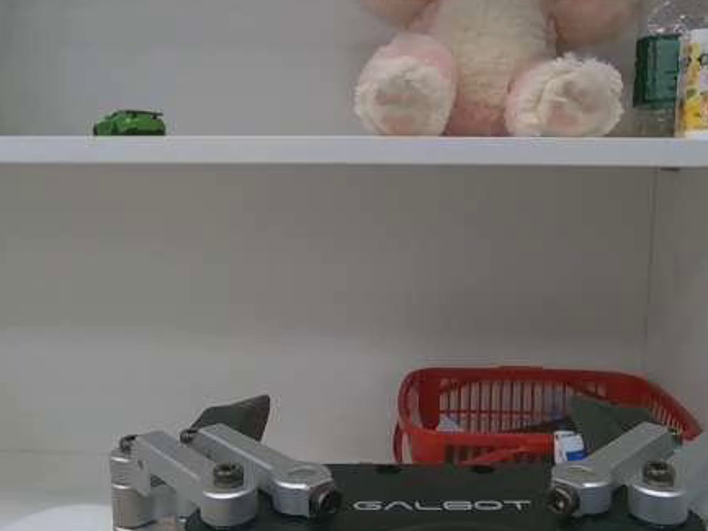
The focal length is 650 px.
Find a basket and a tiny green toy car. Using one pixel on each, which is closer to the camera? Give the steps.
Basket: at (460, 414), depth ≈ 68.6 cm
Tiny green toy car: at (126, 121), depth ≈ 49.9 cm
Compare the depths: 49.9 < 68.6
Answer: tiny green toy car
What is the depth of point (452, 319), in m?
0.690
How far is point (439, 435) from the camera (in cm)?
52.1
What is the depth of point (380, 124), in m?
0.465
